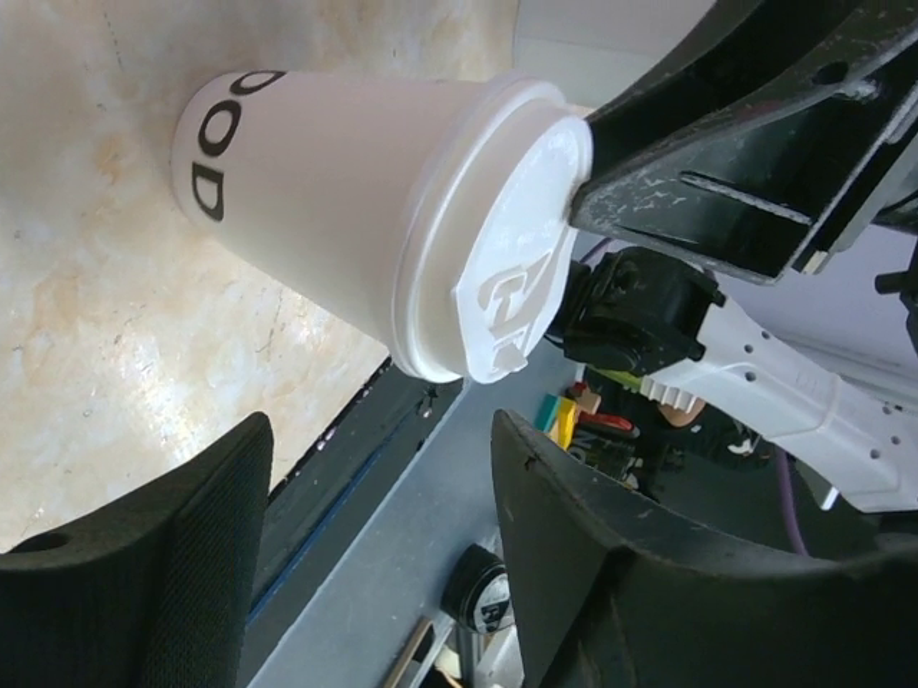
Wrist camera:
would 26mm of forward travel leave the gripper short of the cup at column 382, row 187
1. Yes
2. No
1.
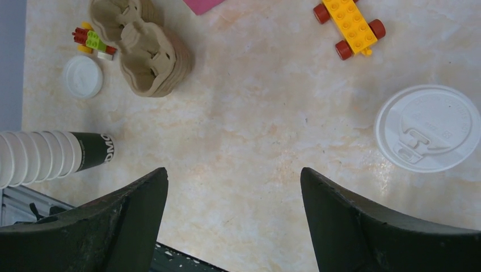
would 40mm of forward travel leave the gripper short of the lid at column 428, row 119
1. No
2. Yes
2.
